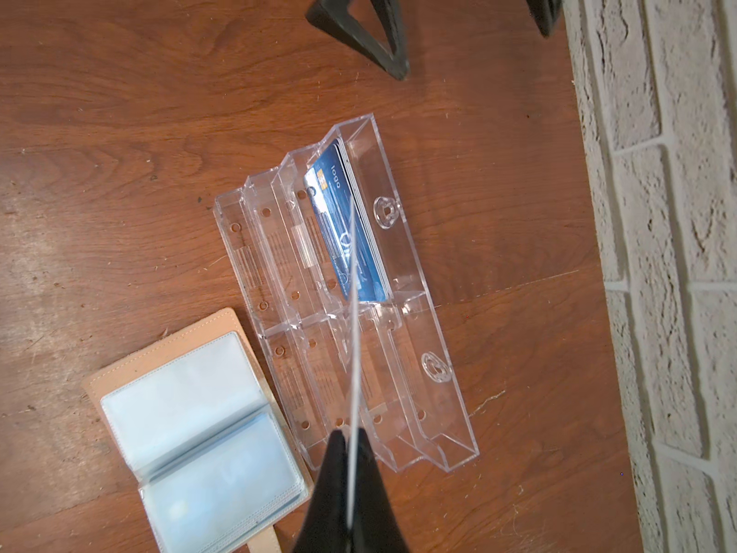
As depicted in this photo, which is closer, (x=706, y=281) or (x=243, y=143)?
(x=243, y=143)

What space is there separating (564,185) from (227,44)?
1.153 feet

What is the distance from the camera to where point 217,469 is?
20.9 cm

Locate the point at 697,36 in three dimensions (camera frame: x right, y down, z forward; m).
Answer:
(0.261, -0.177, 0.260)

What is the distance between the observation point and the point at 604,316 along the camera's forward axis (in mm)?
370

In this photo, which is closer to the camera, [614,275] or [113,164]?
[113,164]

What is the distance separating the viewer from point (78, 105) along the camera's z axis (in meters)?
0.203

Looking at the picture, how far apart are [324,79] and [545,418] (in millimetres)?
380

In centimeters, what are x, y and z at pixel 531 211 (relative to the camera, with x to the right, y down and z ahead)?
(16.9, -6.4, 33.4)

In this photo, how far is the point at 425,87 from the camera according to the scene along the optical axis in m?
0.290

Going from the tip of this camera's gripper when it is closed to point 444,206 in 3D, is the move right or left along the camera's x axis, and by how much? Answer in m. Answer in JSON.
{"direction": "right", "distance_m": 0.077}

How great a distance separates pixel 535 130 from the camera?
0.336 metres

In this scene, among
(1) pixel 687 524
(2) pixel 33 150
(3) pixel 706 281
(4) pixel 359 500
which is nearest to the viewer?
(4) pixel 359 500

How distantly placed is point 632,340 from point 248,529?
1.336 feet

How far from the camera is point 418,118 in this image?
0.946ft

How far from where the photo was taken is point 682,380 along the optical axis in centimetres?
32.4

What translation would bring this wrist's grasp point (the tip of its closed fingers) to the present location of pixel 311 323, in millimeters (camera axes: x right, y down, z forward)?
(-43, -13, 161)

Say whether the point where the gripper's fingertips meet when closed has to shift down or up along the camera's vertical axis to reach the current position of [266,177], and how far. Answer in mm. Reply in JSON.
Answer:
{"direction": "up", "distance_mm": 124}

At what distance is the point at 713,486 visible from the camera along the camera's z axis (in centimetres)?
32.2

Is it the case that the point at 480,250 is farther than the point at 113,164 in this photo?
Yes

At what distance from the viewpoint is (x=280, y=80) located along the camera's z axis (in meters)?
0.248

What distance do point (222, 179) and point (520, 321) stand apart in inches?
12.11

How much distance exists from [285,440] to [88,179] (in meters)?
0.225

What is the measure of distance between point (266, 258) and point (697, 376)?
40.9 centimetres

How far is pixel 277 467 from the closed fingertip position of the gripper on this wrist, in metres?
0.163

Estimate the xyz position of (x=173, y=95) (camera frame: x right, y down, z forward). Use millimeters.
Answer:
(-147, -127, 223)

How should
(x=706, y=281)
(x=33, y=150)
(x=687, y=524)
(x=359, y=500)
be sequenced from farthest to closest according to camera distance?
(x=687, y=524) → (x=706, y=281) → (x=33, y=150) → (x=359, y=500)
